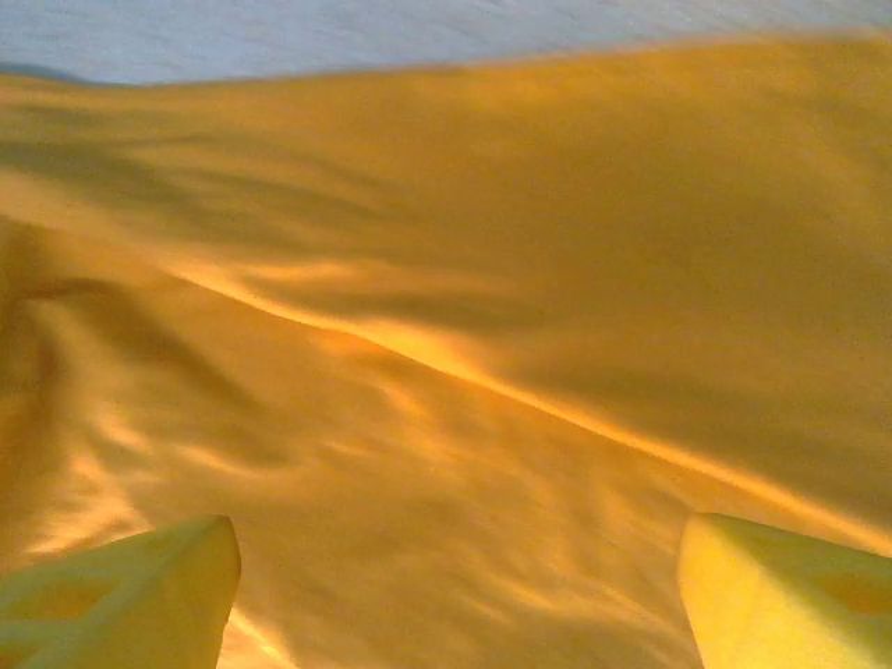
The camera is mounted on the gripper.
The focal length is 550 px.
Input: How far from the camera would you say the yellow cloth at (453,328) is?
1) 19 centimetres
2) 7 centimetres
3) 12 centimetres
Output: 1) 19 centimetres
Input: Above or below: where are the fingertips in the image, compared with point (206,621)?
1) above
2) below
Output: 1) above
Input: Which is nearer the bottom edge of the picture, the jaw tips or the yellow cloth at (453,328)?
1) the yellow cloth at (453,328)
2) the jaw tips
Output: 2) the jaw tips
